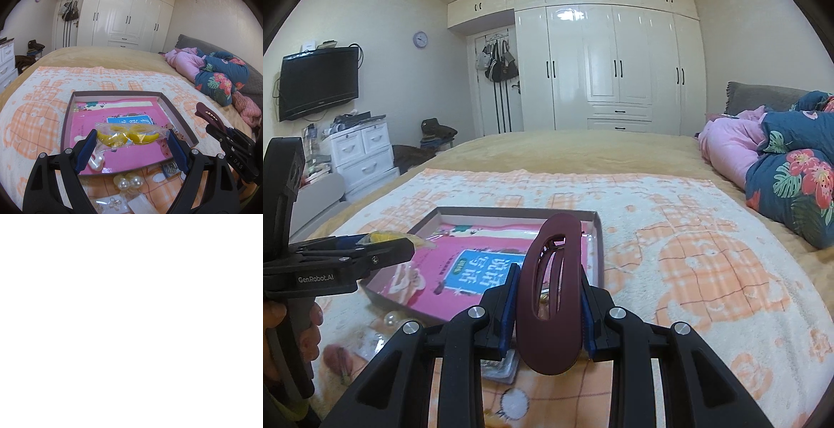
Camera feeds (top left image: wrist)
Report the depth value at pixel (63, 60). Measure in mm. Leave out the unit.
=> 592
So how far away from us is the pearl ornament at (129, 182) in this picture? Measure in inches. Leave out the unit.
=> 4.7
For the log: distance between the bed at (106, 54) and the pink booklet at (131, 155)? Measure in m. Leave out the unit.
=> 0.923
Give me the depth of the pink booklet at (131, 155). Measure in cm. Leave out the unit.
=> 19.3
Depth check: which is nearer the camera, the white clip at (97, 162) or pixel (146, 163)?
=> white clip at (97, 162)
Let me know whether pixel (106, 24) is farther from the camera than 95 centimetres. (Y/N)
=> Y.
